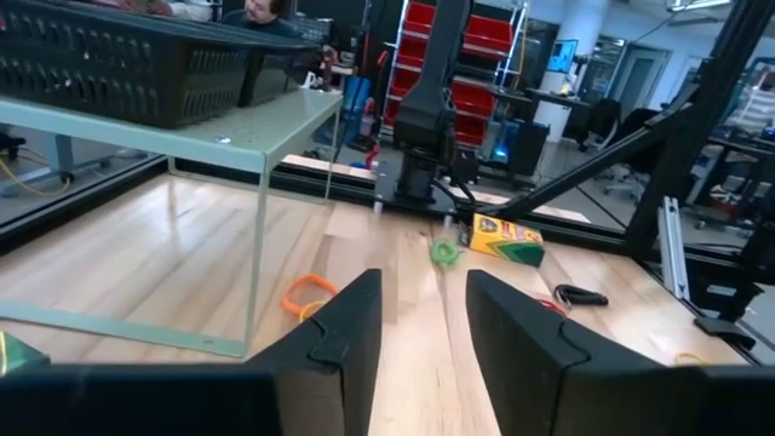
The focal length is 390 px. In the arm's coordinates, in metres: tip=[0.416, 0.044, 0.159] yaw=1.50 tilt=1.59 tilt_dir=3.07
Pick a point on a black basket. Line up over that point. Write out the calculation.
Black basket: pixel (122, 66)
Spot straight below the gripper: below the image
Offset right in the image ~ -0.162 m
Offset up in the image ~ 0.127 m
Image right, in the arm's axes = (cos(yaw), sin(yaw)) = (cos(1.50), sin(1.50)) = (0.071, 0.997)
Image up, in the arm's axes = (-sin(yaw), cos(yaw)) = (-0.997, 0.071)
Move = offset right * image right + offset up * image up = -0.162 * (0.071, 0.997) + 0.127 * (-0.997, 0.071) = (-0.138, -0.152) m
Target = tip + move = (0.416, 0.044) + (-0.138, -0.152) = (0.278, -0.108) m
Length of the move = sqrt((-0.138)**2 + (-0.152)**2) = 0.205 m
Lined up to begin with (within 0.02 m)? 0.205 >= 0.02, so no
